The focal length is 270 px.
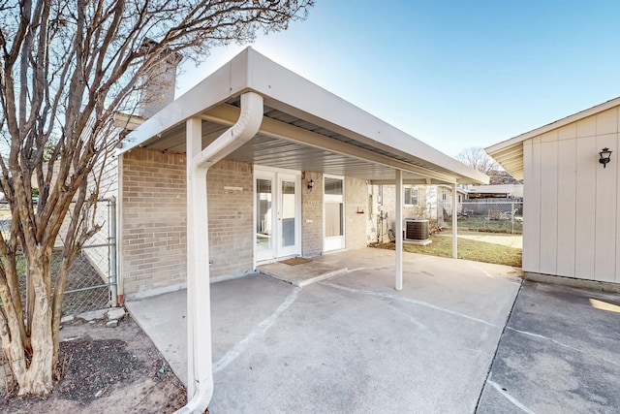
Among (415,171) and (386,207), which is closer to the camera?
(415,171)

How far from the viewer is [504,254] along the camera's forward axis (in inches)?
304

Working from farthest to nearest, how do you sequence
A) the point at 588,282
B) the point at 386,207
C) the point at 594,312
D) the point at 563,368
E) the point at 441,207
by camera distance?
the point at 441,207
the point at 386,207
the point at 588,282
the point at 594,312
the point at 563,368

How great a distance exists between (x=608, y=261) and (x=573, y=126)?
2469mm

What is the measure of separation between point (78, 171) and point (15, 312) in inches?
45.6

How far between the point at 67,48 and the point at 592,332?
21.8 feet

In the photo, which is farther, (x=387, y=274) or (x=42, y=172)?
(x=387, y=274)

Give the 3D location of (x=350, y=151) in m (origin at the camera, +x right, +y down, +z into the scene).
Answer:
(0.54, -0.74, 3.56)

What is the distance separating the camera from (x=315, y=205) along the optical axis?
7.22 meters

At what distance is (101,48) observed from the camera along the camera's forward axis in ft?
7.80

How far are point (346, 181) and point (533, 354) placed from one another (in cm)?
623

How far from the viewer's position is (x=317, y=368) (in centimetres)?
240

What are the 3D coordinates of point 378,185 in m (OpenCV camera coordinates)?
(2.53, -0.79, 9.82)

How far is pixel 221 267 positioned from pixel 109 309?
1.80 m

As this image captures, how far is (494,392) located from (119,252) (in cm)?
470

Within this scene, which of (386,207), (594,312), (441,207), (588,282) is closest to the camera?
(594,312)

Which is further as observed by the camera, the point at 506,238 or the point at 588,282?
the point at 506,238

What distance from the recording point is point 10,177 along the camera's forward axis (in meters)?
2.11

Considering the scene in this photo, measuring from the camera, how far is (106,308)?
3791 mm

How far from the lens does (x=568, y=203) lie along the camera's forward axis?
494 centimetres

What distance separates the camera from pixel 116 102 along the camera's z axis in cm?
243

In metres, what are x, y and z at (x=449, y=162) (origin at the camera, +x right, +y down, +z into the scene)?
(2.59, -0.82, 4.91)

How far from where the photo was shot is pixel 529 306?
394cm
